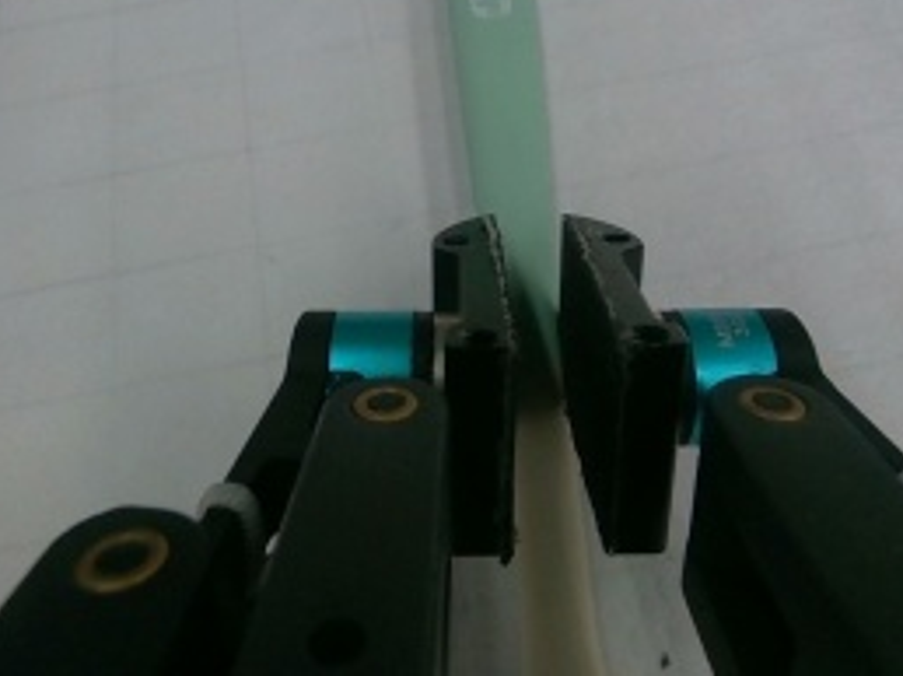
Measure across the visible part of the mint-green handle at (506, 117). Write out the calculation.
True span ≈ 1.4 cm
Endpoints: (464, 123), (547, 113)
Apparent span = √((547 - 464)² + (123 - 113)²) = 84 px
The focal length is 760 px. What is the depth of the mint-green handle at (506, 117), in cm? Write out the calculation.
Distance = focal length · true span / apparent span = 760 · 1.4 / 84 = 12.7 cm
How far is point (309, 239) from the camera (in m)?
0.124
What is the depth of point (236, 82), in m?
0.140
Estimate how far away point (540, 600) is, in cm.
9.7
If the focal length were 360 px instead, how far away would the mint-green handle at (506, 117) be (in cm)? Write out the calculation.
Distance = focal length · true span / apparent span = 360 · 1.4 / 84 = 6.0 cm
